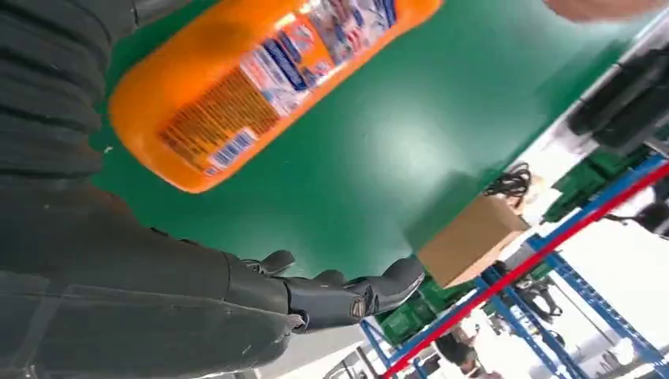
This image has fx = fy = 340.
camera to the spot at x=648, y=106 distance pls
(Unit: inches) I'd estimate 27.1 in.
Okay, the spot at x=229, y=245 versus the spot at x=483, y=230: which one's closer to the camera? Should be the spot at x=229, y=245.
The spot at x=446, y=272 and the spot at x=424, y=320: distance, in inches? It comes to 59.9 in.
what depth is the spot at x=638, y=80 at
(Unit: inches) It's 25.1 in away.
